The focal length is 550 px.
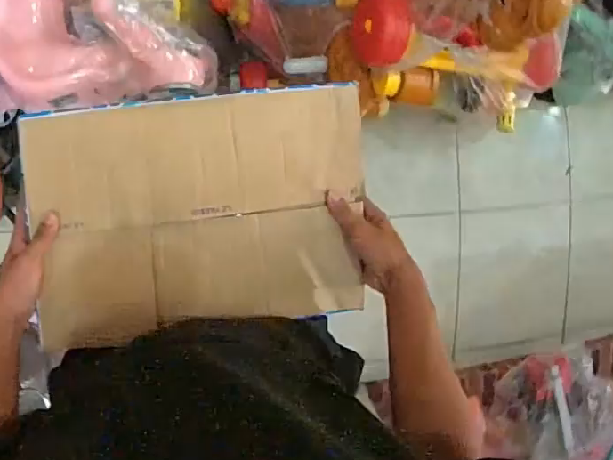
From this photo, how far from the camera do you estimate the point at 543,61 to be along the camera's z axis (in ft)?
2.989

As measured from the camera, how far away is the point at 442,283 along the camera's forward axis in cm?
152.7

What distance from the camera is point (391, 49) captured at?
0.852 metres

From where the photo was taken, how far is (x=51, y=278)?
54.1 cm

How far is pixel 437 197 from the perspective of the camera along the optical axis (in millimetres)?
1455

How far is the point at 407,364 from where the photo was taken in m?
0.540

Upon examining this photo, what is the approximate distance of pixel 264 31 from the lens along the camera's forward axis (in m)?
1.136

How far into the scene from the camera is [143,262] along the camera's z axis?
0.567m
